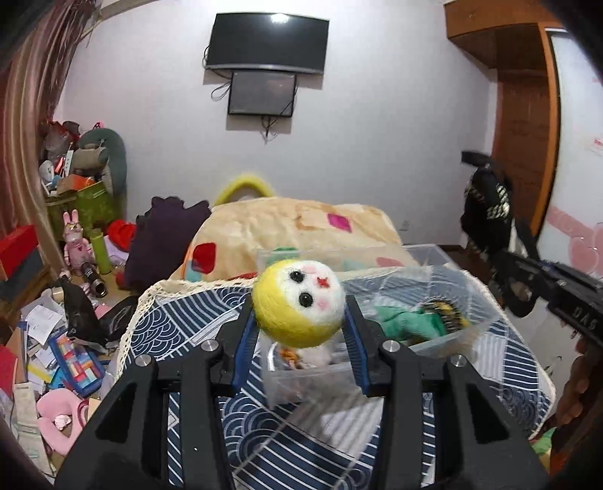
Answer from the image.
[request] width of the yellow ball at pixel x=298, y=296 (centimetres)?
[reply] 4.2 cm
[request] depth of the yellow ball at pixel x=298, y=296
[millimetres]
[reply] 99 mm
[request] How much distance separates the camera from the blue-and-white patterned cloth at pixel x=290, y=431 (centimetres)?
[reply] 15.6 cm
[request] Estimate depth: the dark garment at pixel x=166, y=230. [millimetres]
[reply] 618 mm
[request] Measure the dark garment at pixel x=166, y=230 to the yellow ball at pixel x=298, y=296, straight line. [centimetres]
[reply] 66.5 cm
